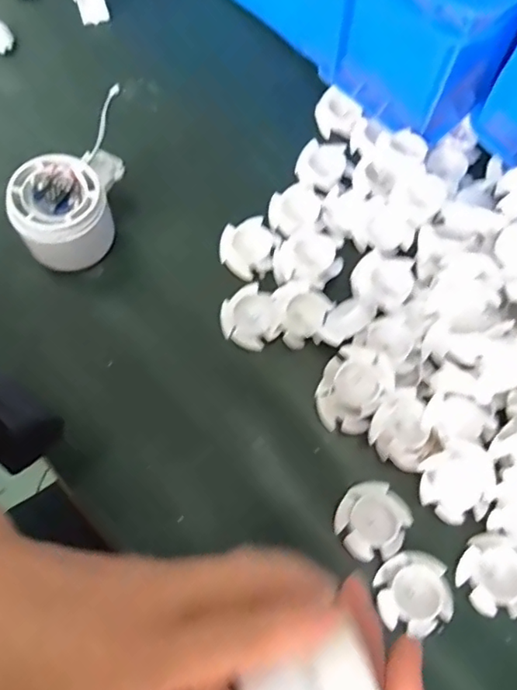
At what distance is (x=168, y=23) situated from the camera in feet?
1.470

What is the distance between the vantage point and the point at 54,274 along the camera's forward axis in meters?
0.366

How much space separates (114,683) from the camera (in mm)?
186

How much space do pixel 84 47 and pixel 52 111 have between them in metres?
0.063

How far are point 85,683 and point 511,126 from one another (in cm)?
39.5

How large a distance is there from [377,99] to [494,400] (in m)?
0.230

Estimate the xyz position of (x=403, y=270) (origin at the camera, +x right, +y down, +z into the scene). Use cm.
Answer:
(9.5, -4.9, 35.2)

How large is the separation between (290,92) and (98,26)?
167mm

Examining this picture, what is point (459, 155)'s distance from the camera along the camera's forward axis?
388 mm

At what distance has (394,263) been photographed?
354 mm

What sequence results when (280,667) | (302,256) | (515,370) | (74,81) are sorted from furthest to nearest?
(74,81)
(302,256)
(515,370)
(280,667)

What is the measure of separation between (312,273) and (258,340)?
57mm

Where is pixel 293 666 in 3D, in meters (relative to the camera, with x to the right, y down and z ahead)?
(0.013, 0.116, 0.196)

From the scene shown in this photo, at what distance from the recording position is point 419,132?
38.3 centimetres

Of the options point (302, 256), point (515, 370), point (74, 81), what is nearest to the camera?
point (515, 370)

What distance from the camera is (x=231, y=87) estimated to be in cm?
44.6

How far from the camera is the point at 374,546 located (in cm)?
30.9

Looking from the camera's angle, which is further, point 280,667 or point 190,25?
point 190,25

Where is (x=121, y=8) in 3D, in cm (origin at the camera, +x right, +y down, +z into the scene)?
(-11.5, -28.2, 45.0)

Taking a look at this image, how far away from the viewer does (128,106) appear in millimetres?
418

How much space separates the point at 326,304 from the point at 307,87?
216mm

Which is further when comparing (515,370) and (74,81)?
(74,81)
